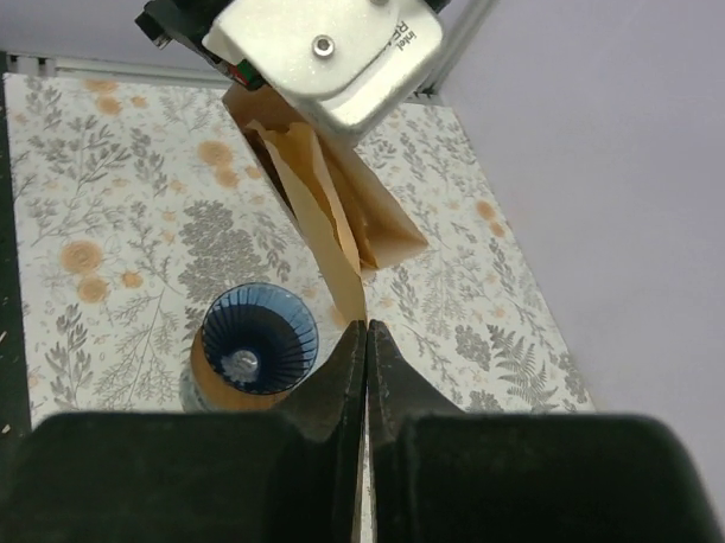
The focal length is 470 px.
Check if the surface at (494, 102) is closer to camera than the surface at (701, 58).
no
camera to the surface at (286, 280) distance pls
In millimetres, please.
589 mm
Depth estimate for the surface at (455, 389), please. In millimetres, please.
618 mm
Looking at this photo, what's the depth of the surface at (703, 382) (millimetres)?
572 mm
So how far is the surface at (676, 338) from the surface at (455, 389) (millimetres)?
296 mm
Depth reading at the surface at (676, 338) (millimetres)?
592 mm
